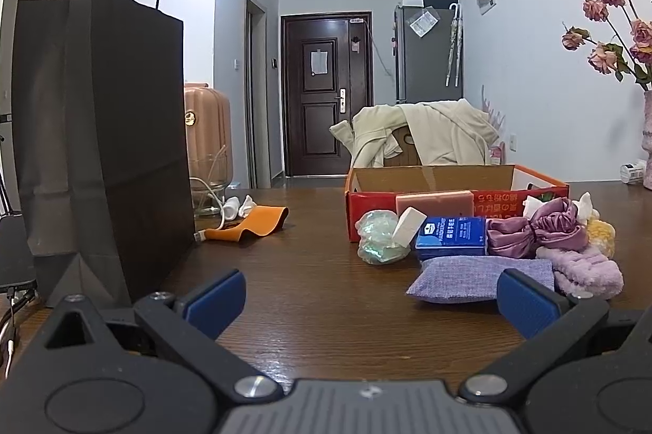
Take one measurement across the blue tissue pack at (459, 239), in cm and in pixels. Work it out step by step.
Actual size ≈ 7.5 cm
Opposite edges: (416, 239), (485, 239)
Size in the image = 485 - 416 = 69 px
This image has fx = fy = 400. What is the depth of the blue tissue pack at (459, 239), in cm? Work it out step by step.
Distance = focal length * actual size / size in the image = 400 * 7.5 / 69 = 43.5 cm
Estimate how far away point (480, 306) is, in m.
0.35
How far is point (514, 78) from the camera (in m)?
2.04
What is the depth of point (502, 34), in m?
2.16
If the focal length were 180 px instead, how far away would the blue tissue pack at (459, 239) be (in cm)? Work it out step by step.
Distance = focal length * actual size / size in the image = 180 * 7.5 / 69 = 19.6 cm
